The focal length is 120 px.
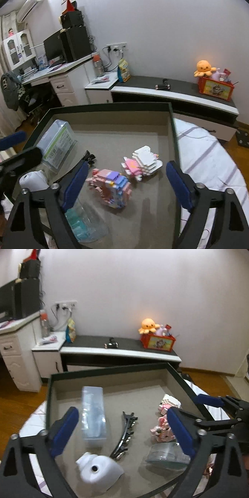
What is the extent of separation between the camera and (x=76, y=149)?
0.220 meters

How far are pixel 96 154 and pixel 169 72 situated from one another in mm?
1140

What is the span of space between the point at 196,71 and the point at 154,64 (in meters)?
0.414

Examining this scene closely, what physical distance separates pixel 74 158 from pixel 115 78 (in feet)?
3.510

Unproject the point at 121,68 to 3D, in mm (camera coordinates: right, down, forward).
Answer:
(-33, -532, 1039)

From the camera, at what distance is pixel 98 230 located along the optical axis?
0.110m

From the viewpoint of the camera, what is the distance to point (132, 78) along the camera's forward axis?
118.3 cm

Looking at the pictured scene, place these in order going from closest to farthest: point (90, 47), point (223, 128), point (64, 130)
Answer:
point (64, 130), point (223, 128), point (90, 47)

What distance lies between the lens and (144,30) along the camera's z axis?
84.2 centimetres

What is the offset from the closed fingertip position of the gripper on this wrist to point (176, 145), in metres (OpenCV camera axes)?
(0.063, -0.018, 0.014)

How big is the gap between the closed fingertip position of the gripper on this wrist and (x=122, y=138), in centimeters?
10.0

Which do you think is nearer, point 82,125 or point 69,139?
point 69,139

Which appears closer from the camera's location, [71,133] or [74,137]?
[71,133]

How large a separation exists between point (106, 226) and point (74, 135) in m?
0.195

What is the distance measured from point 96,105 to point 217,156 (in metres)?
0.252

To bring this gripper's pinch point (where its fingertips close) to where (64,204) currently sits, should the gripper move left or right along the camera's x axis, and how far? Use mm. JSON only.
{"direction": "left", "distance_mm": 43}

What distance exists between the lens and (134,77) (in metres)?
1.185

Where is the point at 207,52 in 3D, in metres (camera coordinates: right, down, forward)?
(0.745, -0.677, 0.726)

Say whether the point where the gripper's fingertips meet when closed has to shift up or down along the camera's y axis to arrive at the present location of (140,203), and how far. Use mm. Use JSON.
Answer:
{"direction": "down", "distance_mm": 65}

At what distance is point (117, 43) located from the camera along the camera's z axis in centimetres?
102.9

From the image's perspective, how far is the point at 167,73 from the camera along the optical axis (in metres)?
1.066

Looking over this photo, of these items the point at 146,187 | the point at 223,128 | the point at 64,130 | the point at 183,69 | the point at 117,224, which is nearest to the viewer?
the point at 117,224

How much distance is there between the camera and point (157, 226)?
0.107m

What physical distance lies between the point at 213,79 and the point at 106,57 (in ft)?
3.620

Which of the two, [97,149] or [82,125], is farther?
[82,125]

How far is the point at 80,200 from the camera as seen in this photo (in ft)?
0.477

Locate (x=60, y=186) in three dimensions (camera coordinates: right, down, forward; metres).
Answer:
(-0.047, 0.044, 0.068)
